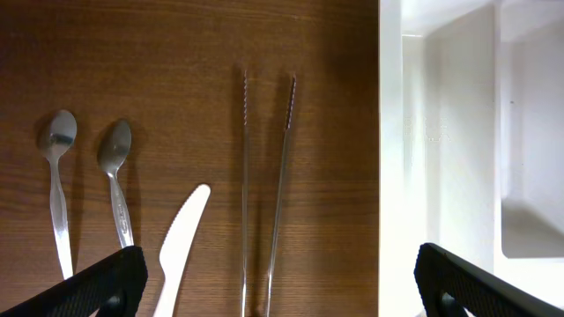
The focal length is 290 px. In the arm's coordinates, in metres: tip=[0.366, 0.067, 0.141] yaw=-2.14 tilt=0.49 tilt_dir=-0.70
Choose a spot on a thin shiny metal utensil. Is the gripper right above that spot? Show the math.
Thin shiny metal utensil: pixel (293, 91)
Spot straight below the gripper: (268, 204)
Error right in the picture ≈ 0.019 m
Error up in the picture ≈ 0.098 m
Picture right, in the arm's axes = (cos(yaw), sin(yaw)) = (cos(-2.14), sin(-2.14)) = (-0.539, -0.842)
Picture up, in the arm's axes = (-sin(yaw), cos(yaw)) = (0.842, -0.539)
Move = error right × picture right + error up × picture up = 0.019 × (-0.539, -0.842) + 0.098 × (0.842, -0.539) = (0.072, -0.069) m
Goal = tip + move = (0.366, 0.067) + (0.072, -0.069) = (0.438, -0.002) m
Distance to move = √(0.072² + (-0.069)²) = 0.100 m
Lined up (within 0.02 m)? 0.100 ≥ 0.02, so no
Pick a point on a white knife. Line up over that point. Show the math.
White knife: pixel (177, 243)
Spot straight below the gripper: (268, 204)
Error right in the picture ≈ -0.075 m
Error up in the picture ≈ -0.033 m
Picture right, in the arm's axes = (cos(yaw), sin(yaw)) = (cos(-2.14), sin(-2.14)) = (-0.539, -0.842)
Picture up, in the arm's axes = (-sin(yaw), cos(yaw)) = (0.842, -0.539)
Move = error right × picture right + error up × picture up = -0.075 × (-0.539, -0.842) + (-0.033) × (0.842, -0.539) = (0.013, 0.081) m
Goal = tip + move = (0.366, 0.067) + (0.013, 0.081) = (0.379, 0.148) m
Distance to move = √(0.013² + 0.081²) = 0.082 m
Lined up before moving (within 0.02 m)? 0.082 ≥ 0.02, so no
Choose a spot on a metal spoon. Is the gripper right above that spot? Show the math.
Metal spoon: pixel (112, 152)
Spot straight below the gripper: (268, 204)
Error right in the picture ≈ -0.130 m
Error up in the picture ≈ 0.042 m
Picture right, in the arm's axes = (cos(yaw), sin(yaw)) = (cos(-2.14), sin(-2.14)) = (-0.539, -0.842)
Picture up, in the arm's axes = (-sin(yaw), cos(yaw)) = (0.842, -0.539)
Move = error right × picture right + error up × picture up = -0.130 × (-0.539, -0.842) + 0.042 × (0.842, -0.539) = (0.105, 0.087) m
Goal = tip + move = (0.366, 0.067) + (0.105, 0.087) = (0.471, 0.154) m
Distance to move = √(0.105² + 0.087²) = 0.136 m
Lined up (within 0.02 m)? 0.136 ≥ 0.02, so no
